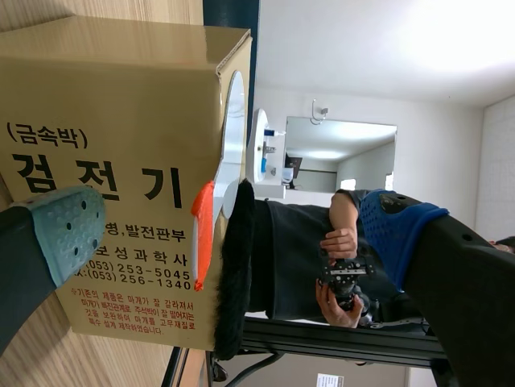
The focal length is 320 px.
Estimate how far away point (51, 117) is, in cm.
12.1
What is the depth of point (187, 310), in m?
0.180
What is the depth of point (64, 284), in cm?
17.9
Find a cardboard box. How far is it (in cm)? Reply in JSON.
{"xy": [113, 104], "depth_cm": 11.6}
